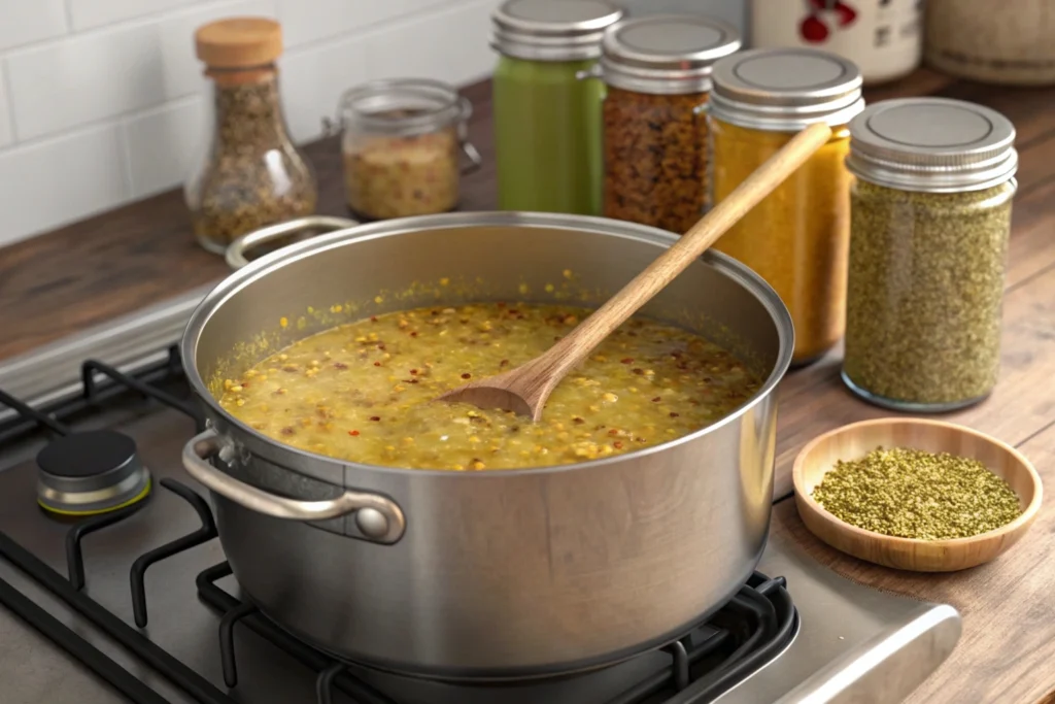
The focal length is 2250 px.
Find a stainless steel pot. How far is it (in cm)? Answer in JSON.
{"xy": [508, 522], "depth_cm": 85.8}
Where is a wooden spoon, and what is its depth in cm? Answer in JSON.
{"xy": [640, 292], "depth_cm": 100.7}
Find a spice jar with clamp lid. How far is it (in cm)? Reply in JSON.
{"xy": [805, 197], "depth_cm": 112.2}
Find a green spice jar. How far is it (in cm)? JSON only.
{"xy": [927, 253], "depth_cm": 107.6}
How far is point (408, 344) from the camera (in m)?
1.090
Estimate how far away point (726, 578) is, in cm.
91.8
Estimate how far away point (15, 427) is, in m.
1.123
